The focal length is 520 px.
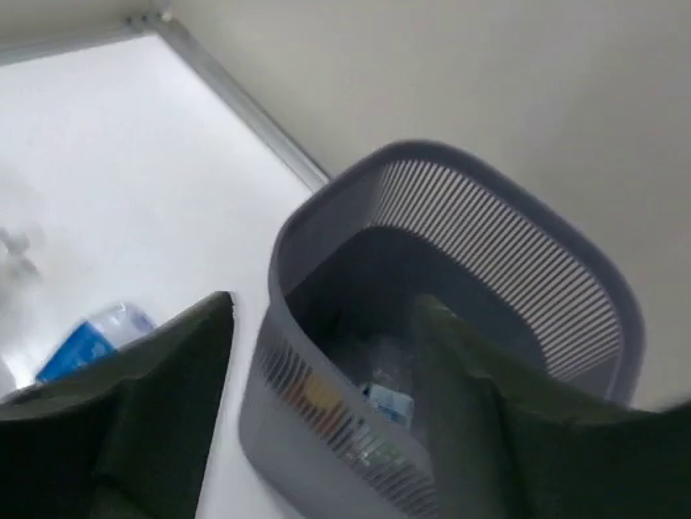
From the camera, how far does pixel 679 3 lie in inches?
15.86

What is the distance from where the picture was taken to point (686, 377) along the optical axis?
1.782ft

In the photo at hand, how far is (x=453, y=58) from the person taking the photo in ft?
1.853

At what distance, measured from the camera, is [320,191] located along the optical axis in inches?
14.28

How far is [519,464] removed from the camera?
0.200 ft

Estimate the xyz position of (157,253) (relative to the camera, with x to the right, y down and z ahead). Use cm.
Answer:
(-23.0, -0.8, 62.7)

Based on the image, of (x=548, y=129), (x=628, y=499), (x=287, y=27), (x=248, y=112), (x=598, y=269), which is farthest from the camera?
(x=248, y=112)

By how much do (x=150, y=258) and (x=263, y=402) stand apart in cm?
29.1

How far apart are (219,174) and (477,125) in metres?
0.363

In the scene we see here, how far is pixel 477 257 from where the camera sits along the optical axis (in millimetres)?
480

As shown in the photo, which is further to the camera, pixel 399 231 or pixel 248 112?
pixel 248 112

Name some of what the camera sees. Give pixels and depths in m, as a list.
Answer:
- bin [488,243]: 0.466 m

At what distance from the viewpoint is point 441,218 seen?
0.467m

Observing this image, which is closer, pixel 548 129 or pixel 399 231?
pixel 399 231

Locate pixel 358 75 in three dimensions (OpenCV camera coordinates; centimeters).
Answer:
(1.7, -24.3, 67.2)

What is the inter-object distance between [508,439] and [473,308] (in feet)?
1.508

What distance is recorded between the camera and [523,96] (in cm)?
52.9

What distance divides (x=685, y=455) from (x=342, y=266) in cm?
45.4
